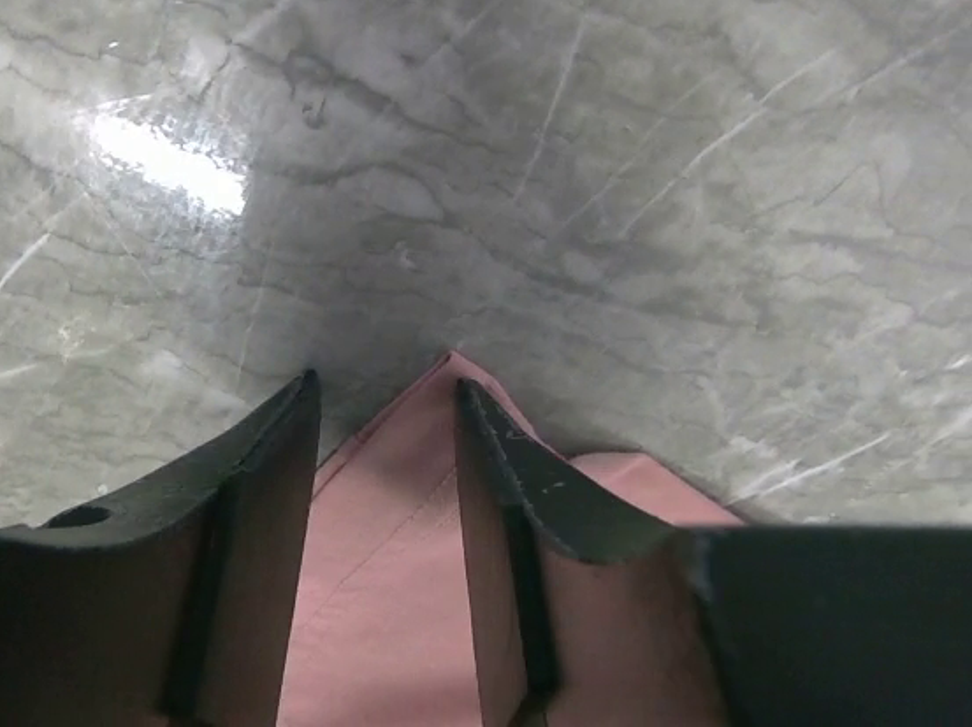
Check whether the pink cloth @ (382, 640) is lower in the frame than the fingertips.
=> yes
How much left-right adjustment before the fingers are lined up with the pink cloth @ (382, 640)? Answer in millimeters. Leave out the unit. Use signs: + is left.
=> 2
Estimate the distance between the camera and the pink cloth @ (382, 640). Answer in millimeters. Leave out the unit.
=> 190
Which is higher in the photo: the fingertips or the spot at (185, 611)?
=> the fingertips
